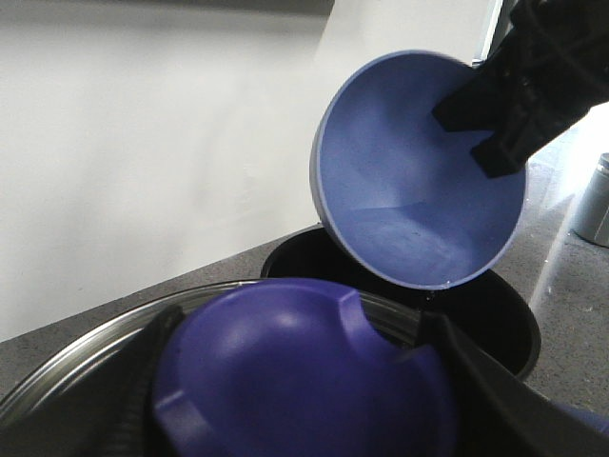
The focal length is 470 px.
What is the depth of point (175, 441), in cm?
7.4
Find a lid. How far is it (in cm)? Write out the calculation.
Pixel: (280, 368)
Opposite edges: (158, 367), (442, 367)
Size in pixels = 442 - 158 = 284 px
Physical size: about 5.3 cm
Distance = focal length * physical size / size in pixels = 470 * 5.3 / 284 = 8.8 cm
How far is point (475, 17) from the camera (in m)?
0.755
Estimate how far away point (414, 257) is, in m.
0.312
